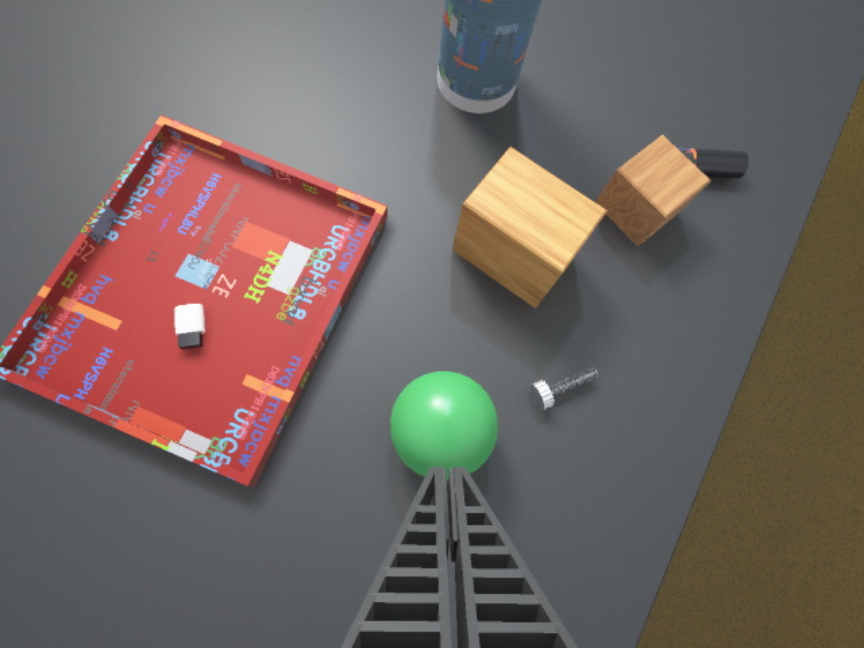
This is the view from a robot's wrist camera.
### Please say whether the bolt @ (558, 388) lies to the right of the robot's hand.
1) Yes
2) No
1

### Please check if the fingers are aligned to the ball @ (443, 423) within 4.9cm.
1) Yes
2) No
2

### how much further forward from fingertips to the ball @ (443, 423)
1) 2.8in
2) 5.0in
2

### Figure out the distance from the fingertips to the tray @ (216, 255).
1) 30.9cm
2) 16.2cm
1

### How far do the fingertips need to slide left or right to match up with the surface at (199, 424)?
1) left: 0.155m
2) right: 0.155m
1

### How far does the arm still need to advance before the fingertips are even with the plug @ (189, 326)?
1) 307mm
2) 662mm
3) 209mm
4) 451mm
3

